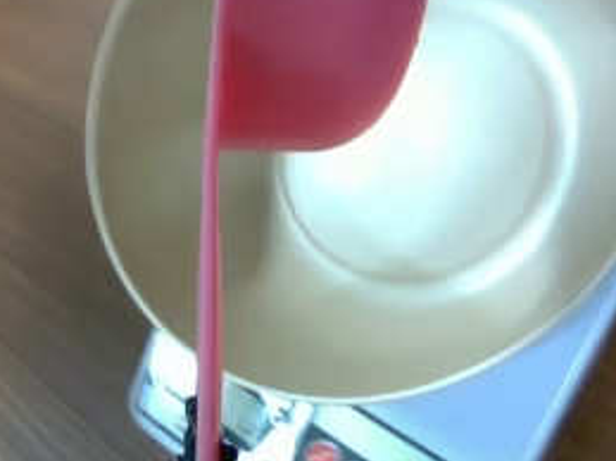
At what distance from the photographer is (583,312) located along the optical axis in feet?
0.821

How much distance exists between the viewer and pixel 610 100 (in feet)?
0.718

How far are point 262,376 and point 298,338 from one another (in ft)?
0.108

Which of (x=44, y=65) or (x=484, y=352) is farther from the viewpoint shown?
(x=44, y=65)

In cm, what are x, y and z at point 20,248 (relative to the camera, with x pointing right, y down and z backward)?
(-15.3, 0.9, -39.4)

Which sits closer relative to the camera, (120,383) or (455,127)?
(455,127)

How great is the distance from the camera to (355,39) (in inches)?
4.59

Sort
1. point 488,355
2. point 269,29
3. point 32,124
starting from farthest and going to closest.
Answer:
point 32,124 > point 488,355 > point 269,29

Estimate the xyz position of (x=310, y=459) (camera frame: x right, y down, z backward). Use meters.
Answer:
(0.000, 0.084, -0.285)

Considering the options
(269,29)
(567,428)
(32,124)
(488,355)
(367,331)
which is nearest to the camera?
(269,29)

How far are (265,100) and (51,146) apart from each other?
30.5 centimetres

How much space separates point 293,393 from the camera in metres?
0.200

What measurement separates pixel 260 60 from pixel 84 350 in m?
0.280

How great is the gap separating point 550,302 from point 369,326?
68 millimetres

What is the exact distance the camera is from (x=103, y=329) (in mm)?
359

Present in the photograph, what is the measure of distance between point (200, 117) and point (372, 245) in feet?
0.249

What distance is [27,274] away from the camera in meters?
0.388

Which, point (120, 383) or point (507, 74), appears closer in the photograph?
point (507, 74)

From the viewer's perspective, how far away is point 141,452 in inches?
13.36

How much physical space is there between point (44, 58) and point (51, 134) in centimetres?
4.6

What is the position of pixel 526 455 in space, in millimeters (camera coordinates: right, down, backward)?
(67, 70, -251)

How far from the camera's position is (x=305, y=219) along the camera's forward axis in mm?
279

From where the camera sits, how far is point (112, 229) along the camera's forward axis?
9.30 inches
